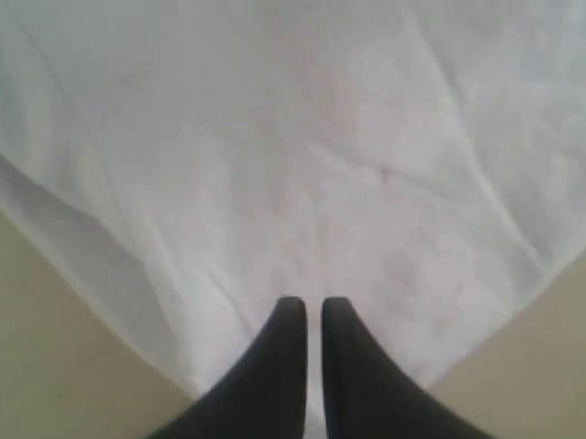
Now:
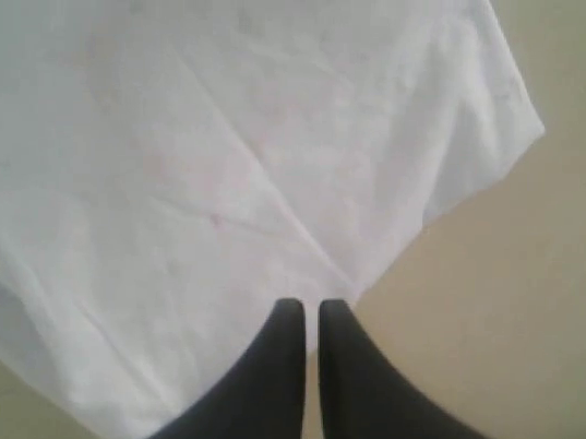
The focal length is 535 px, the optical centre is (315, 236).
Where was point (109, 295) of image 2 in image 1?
[247, 260]
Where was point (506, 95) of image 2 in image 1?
out of view
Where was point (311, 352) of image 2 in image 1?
[475, 342]
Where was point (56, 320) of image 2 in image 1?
[184, 286]
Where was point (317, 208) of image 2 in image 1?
[513, 163]
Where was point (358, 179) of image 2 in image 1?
[574, 127]
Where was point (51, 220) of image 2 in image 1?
[184, 161]
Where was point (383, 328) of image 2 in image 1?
[567, 320]
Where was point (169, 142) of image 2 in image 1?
[338, 63]
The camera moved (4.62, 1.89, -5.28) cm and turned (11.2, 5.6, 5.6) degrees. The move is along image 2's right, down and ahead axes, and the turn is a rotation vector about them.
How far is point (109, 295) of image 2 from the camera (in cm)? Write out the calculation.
Match in image 1: (247, 260)
Lens distortion: small
Corrected for the turn = (247, 260) rotated by (-11.2, -5.6, -5.6) degrees = (198, 378)
Parallax in x = 198 - 109 = 89 px
Pixels from centre = 198 - 315 = -117 px
Depth = (focal length × move right - pixels from centre × move ahead) / parallax = (535 × 4.62 - (-117) × (-5.28)) / 89 = (2471.7 - 617.76) / 89 = 1853.94 / 89 = 20.8 cm
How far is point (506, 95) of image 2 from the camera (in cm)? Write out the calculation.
Match in image 1: out of view, so can't triangulate
Depth by eye ≈ 26.8 cm
